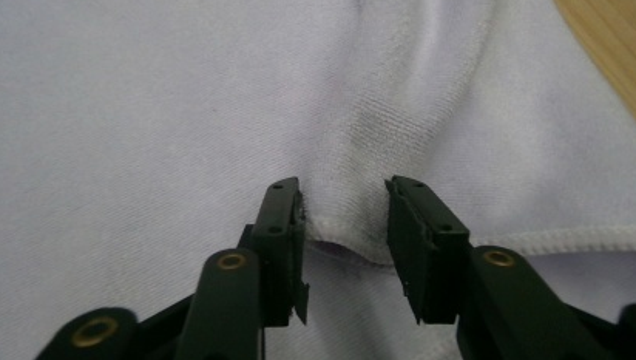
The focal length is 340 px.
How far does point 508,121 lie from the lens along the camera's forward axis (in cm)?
15.3

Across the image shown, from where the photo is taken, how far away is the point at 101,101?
0.15 metres

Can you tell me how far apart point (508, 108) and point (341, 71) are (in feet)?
0.26

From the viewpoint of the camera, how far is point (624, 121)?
154 mm

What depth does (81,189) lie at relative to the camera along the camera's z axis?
138mm

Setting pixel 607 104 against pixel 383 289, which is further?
pixel 607 104

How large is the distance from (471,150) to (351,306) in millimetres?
86

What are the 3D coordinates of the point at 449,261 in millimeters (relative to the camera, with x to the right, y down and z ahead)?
(29, 18, 74)

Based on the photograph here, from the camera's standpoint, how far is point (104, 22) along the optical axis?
164mm

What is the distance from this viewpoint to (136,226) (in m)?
0.14

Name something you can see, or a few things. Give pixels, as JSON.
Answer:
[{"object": "stitched hem", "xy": [578, 237]}]

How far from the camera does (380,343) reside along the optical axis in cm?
10.2

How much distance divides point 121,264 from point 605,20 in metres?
0.25

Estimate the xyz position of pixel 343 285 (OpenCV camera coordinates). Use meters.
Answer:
(0.009, 0.035, 0.112)

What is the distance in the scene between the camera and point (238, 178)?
5.58 inches

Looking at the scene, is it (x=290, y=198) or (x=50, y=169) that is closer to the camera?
(x=290, y=198)

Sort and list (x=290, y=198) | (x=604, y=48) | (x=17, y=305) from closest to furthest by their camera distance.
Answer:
(x=290, y=198) < (x=17, y=305) < (x=604, y=48)
